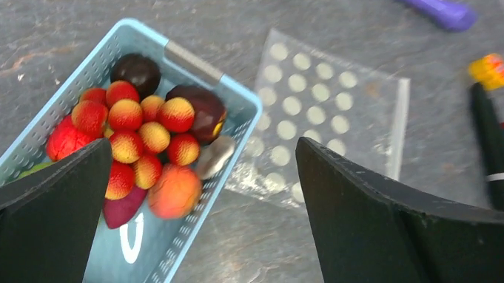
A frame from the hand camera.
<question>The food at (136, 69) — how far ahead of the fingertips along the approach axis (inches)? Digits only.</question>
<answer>8.4</answer>
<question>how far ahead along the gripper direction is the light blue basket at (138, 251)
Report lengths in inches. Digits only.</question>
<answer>1.2</answer>
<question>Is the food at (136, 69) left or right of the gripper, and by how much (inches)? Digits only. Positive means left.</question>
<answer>3.4</answer>
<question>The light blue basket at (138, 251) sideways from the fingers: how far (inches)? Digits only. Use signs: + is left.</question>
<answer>3.3</answer>
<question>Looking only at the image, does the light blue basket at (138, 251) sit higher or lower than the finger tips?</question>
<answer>lower</answer>
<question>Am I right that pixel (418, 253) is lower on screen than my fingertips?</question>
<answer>yes</answer>
